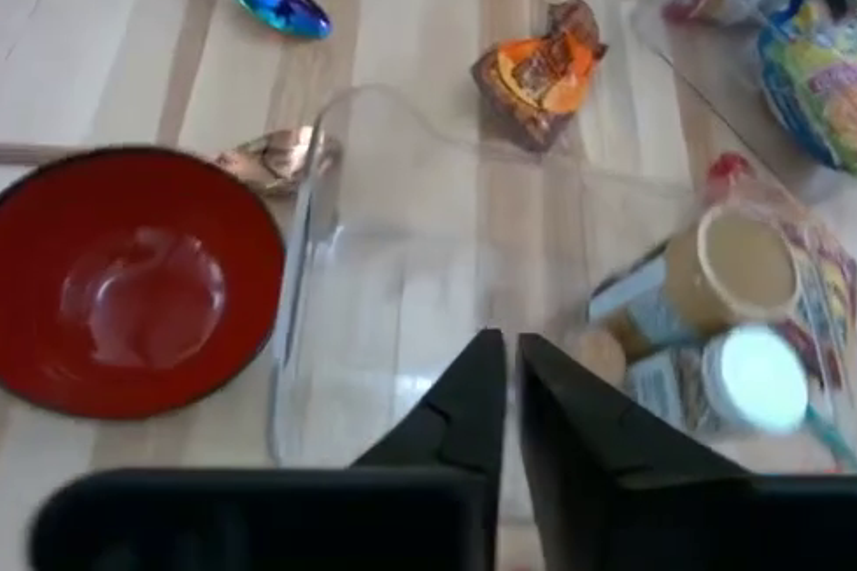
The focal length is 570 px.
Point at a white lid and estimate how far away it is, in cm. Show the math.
Location: (761, 386)
Opposite edges: (713, 351), (807, 403)
Apparent size = sqrt((807 - 713)**2 + (403 - 351)**2) = 107 px
Physical size ~ 4.7 cm
Distance from the camera = focal length * physical size / apparent size = 570 * 4.7 / 107 = 25.0 cm
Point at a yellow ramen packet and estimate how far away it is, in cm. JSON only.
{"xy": [847, 81], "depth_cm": 42.2}
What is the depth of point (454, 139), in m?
0.381
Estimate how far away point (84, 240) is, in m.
0.241
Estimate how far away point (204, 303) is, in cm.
26.0
